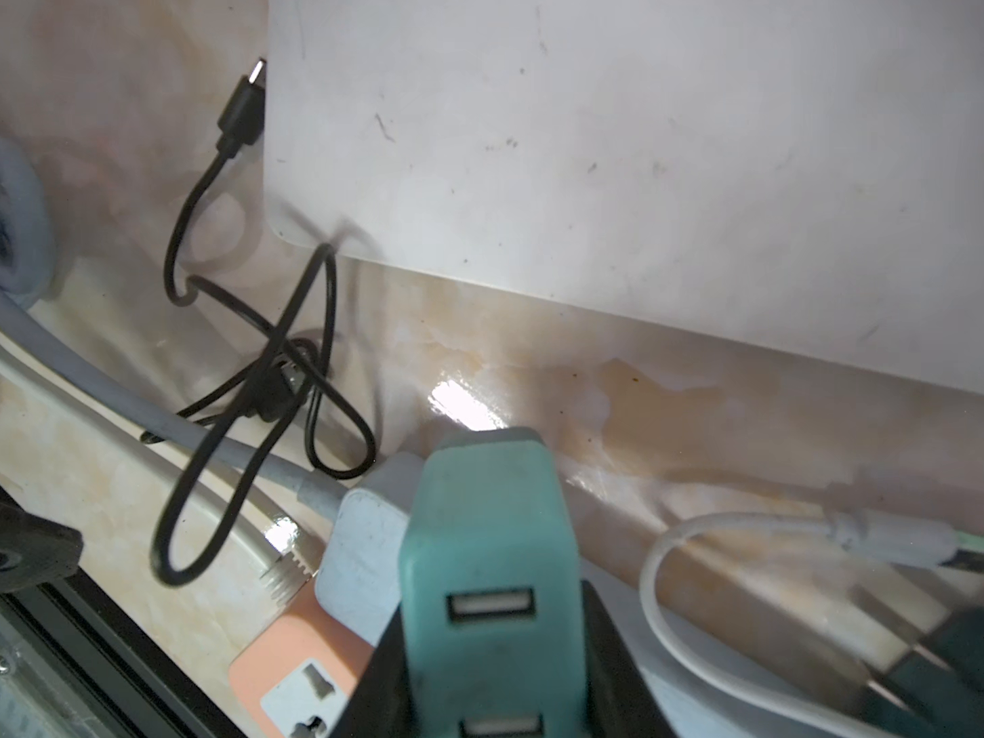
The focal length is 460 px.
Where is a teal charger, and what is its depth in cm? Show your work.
Position in the image: (493, 621)
Opposite edges: (400, 611), (580, 599)
Span in pixels = sqrt((580 - 400)**2 + (611 - 599)**2) = 180 px
Actual span ~ 2.7 cm
Depth = focal length * actual span / span in pixels = 460 * 2.7 / 180 = 6.9 cm
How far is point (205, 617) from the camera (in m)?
0.195
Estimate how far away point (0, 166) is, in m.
0.170
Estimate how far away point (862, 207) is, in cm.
8.9
